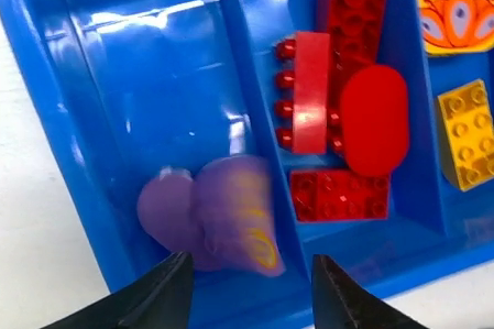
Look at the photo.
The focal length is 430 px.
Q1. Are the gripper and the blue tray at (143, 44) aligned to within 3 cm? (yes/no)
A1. no

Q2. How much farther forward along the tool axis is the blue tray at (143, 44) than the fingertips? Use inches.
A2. roughly 5.5 in

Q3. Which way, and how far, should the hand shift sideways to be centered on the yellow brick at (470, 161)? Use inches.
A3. right: 5.3 in

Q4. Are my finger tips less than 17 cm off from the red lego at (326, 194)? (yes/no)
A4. yes

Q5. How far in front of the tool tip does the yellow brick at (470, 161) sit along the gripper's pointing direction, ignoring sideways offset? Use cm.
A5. roughly 12.0 cm

